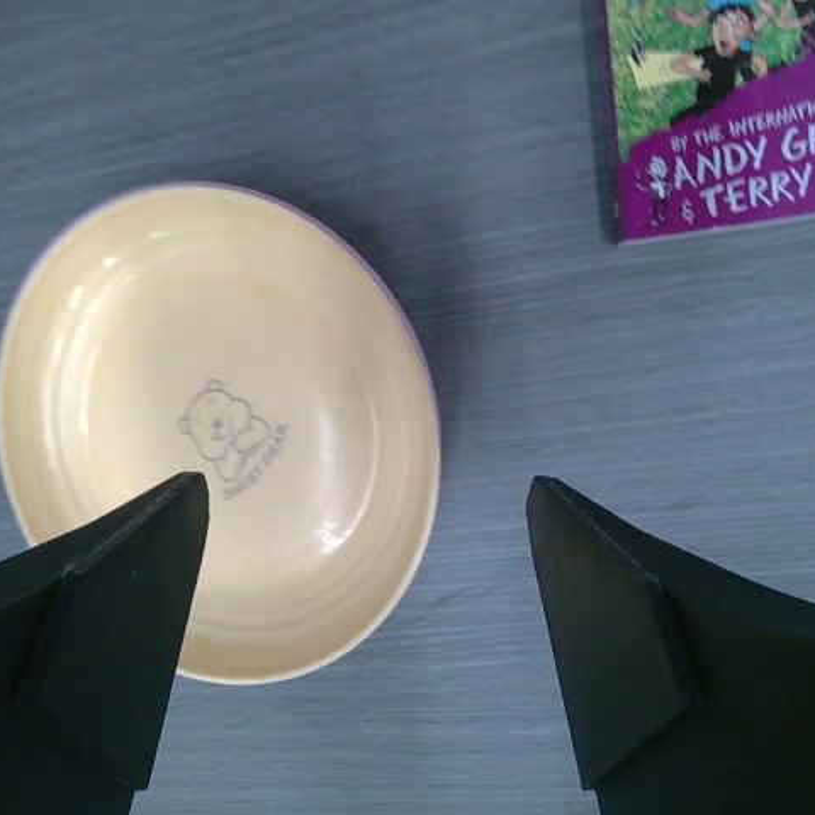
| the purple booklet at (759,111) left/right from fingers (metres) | right: 0.13 |
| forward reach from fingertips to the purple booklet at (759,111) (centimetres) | 13 |
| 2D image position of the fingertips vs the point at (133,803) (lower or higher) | higher |
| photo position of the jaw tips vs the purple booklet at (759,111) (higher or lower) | lower |
